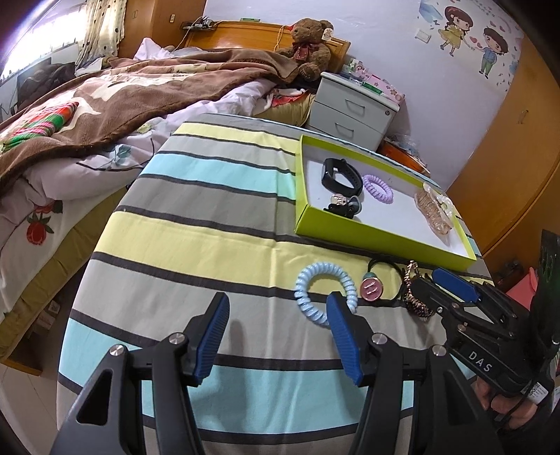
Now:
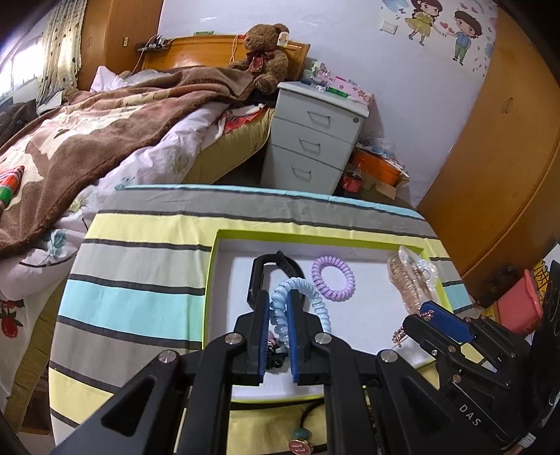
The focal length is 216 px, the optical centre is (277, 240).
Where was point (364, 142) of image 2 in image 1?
[392, 137]
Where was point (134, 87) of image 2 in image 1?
[184, 58]
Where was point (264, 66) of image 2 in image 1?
[308, 56]
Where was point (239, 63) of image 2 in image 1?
[285, 50]
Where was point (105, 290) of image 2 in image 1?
[198, 160]
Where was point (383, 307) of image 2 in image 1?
[414, 219]
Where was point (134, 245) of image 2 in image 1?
[225, 141]
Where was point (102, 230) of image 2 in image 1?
[192, 130]
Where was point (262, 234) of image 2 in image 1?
[331, 146]
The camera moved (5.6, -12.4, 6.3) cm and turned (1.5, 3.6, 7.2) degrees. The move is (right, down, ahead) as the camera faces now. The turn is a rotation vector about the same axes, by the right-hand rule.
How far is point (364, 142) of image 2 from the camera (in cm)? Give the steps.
Same point in image 1: (392, 137)
Lens distortion: too large to triangulate
Depth by eye ≈ 111.4 cm
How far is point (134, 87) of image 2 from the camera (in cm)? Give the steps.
Same point in image 1: (184, 58)
Lens distortion: too large to triangulate
Depth by eye ≈ 74.9 cm
